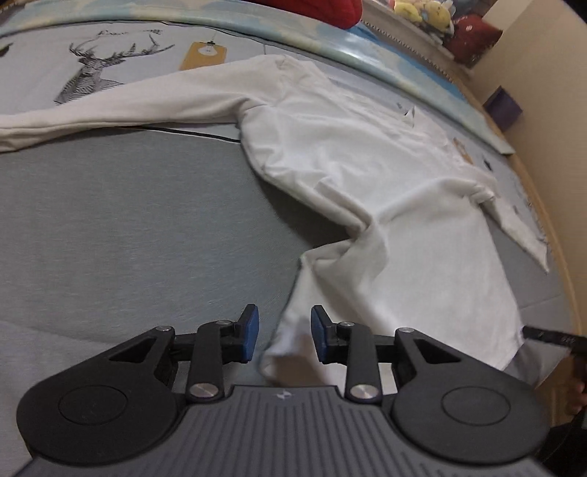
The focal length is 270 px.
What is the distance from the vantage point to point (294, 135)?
0.937 feet

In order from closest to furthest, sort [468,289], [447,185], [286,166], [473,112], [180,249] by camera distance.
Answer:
[180,249] → [286,166] → [468,289] → [447,185] → [473,112]

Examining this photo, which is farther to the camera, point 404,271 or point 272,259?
point 404,271

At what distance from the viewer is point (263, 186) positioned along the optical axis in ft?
0.783

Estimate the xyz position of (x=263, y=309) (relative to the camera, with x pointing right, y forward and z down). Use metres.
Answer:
(-0.017, 0.187, 0.045)

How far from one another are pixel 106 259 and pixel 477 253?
0.455 metres

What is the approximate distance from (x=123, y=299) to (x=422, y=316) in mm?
258

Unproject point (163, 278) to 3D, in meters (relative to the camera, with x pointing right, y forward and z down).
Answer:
(-0.084, 0.169, 0.023)

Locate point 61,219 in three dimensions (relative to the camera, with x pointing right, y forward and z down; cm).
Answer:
(-17.0, 15.3, -1.9)

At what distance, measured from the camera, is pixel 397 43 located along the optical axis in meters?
0.967

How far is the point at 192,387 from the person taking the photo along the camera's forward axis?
0.060 meters

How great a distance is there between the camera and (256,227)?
0.710 ft

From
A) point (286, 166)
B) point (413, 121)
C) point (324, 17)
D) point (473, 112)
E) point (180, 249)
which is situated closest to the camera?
point (180, 249)

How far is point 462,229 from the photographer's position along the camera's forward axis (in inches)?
13.86

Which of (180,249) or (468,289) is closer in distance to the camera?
(180,249)

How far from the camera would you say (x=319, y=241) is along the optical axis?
23.3cm

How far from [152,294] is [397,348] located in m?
0.148

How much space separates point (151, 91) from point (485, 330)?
19.89 inches

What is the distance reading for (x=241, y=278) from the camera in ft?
0.629

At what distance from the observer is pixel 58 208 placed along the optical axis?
154 millimetres

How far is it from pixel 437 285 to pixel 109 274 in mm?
309

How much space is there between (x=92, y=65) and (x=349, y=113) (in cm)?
38.3

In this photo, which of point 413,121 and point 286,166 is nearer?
point 286,166
